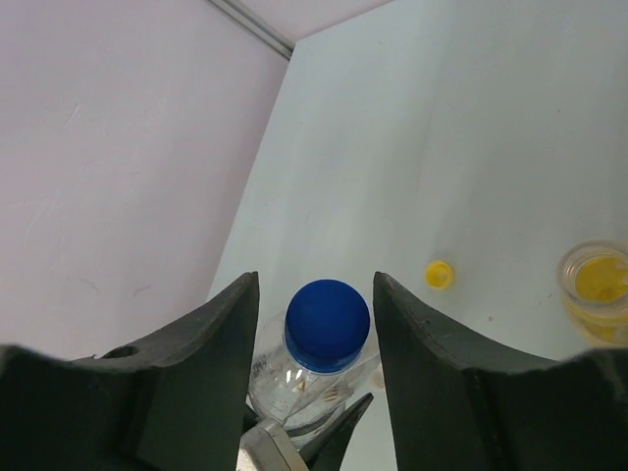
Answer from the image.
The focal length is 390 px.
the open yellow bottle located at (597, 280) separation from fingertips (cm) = 10.4
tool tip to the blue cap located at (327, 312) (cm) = 2.2
